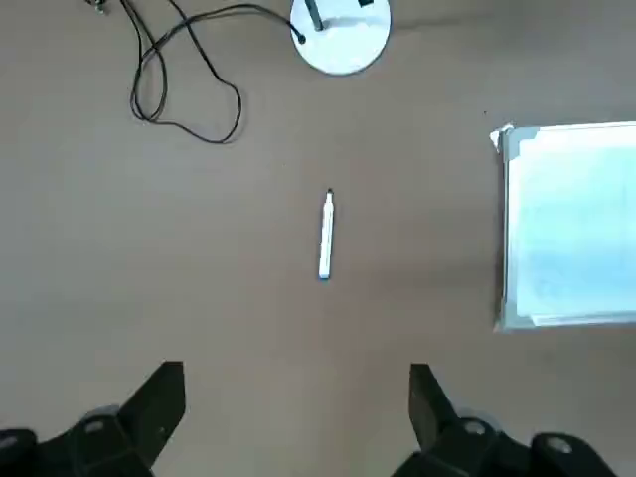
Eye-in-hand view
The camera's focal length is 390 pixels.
### how far to strafe and how far to raise or lower to aim at the white marker at (328, 209)
Report lengths in inches. Answer in a sentence.
Relative to where the gripper currently aims, the white marker at (328, 209) lies 0.5 inches right and 1.9 inches up.

### Depth of the white marker at (328, 209) from the viewer? Report lengths in inches. Answer in a sentence.
The estimated depth of the white marker at (328, 209) from the camera is 22.7 inches.

